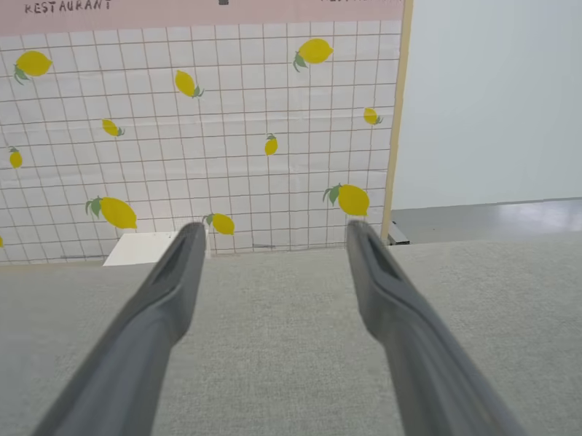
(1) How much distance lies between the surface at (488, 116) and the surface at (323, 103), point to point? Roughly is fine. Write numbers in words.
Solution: five hundred fifty-seven millimetres
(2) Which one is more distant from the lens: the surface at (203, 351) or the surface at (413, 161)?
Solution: the surface at (413, 161)
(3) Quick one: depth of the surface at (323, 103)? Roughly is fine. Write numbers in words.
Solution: eight hundred seventeen millimetres
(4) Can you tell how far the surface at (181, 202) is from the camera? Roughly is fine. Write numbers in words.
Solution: eight hundred eighty-two millimetres
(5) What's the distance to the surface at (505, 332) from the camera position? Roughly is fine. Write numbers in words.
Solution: two hundred ninety-three millimetres
